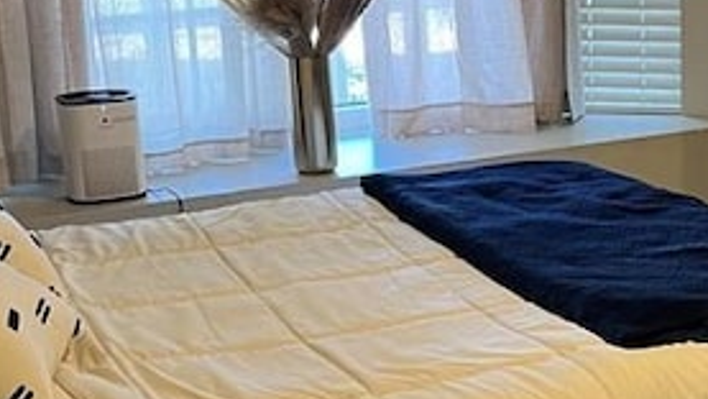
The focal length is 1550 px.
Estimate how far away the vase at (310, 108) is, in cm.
403.5
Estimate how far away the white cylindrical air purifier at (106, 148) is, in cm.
377.3
